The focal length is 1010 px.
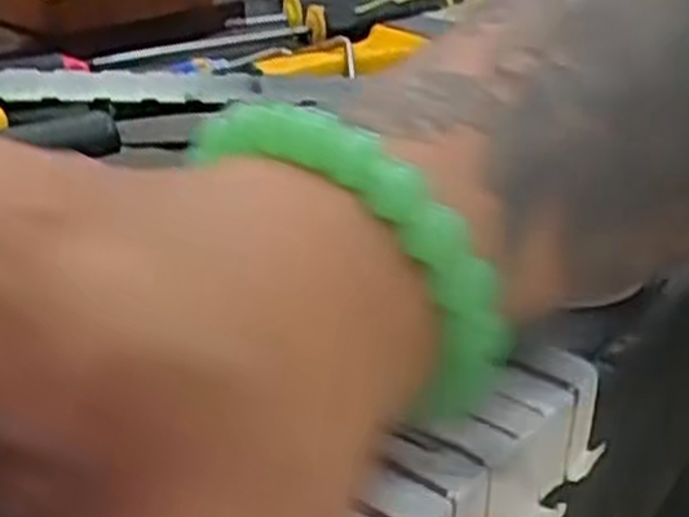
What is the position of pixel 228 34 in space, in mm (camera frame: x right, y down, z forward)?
(-71, -137, 624)

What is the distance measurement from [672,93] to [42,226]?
0.143m

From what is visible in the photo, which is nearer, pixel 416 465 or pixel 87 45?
pixel 416 465

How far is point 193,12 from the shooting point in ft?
2.057

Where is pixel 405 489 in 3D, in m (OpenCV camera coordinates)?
(0.012, 0.045, 0.196)

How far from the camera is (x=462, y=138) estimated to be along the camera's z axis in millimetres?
184

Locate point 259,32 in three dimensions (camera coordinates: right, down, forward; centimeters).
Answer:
(-5.2, -13.8, 62.8)

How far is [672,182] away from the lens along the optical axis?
0.706 ft

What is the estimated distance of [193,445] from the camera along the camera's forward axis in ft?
0.403

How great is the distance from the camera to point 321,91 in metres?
0.497

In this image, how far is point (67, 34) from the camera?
0.565 meters

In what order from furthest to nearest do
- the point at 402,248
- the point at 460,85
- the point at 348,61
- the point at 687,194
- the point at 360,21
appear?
the point at 360,21
the point at 348,61
the point at 687,194
the point at 460,85
the point at 402,248

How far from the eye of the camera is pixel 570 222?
198 millimetres

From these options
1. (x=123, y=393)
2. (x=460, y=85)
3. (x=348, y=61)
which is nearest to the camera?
(x=123, y=393)

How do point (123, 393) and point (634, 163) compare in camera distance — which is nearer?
point (123, 393)

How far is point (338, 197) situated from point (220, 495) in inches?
2.49

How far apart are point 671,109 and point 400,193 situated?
75 mm

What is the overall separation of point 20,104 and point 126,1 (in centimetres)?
15.8

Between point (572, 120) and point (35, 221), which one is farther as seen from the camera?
point (572, 120)

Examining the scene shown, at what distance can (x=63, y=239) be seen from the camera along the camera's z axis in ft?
0.403

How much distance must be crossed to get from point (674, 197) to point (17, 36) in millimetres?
438

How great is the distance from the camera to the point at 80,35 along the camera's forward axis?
0.572 metres

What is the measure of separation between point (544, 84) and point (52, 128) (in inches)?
10.59
